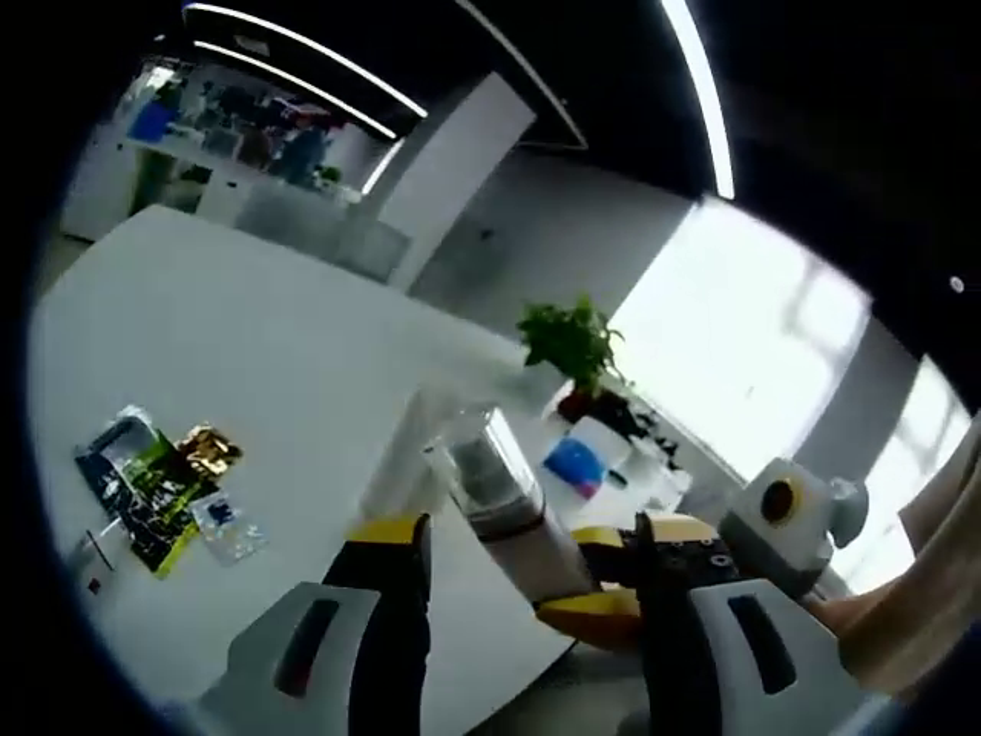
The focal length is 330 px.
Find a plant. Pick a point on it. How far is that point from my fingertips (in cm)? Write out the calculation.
Where the fingertips would meet: pixel (515, 502), depth ≈ 12.4 cm
Plant: pixel (570, 338), depth ≈ 100.7 cm
Ahead = object depth - fingertip depth = 100.7 - 12.4 = 88.3 cm
Right of the fingertips ≈ 15.5 cm
Down from the fingertips ≈ -17.4 cm
Total distance = √(ahead² + right² + down²) = √(88.3² + 15.5² + (-17.4)²) = 91.3 cm
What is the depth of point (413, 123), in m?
3.69
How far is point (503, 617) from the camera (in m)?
0.28
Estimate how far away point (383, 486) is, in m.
0.26
